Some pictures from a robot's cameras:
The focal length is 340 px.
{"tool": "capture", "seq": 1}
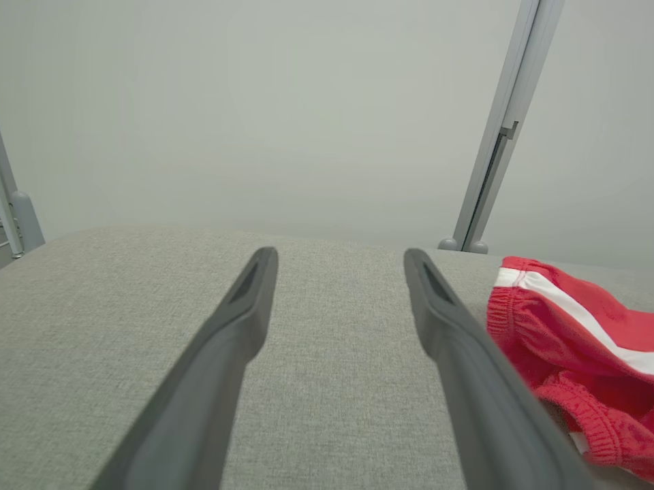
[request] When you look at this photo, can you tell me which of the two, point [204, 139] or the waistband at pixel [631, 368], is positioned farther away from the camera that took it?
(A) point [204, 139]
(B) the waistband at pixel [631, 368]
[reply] A
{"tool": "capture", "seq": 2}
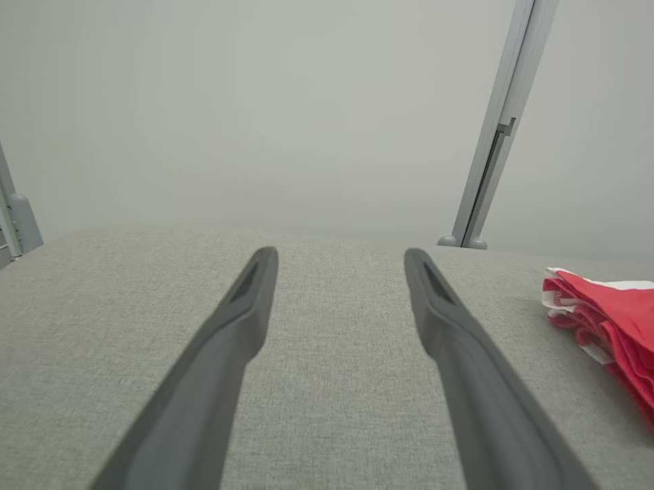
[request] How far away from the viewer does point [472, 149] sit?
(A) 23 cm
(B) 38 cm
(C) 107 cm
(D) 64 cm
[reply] D
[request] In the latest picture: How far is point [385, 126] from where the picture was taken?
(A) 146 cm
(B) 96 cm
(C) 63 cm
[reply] C
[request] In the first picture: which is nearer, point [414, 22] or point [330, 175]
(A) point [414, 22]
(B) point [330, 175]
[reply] A
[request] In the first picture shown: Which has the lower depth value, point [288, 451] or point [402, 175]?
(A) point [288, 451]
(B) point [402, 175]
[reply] A
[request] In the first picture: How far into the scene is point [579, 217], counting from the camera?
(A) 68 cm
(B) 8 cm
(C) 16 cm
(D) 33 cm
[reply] A
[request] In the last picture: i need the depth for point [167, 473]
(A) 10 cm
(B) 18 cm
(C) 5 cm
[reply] C
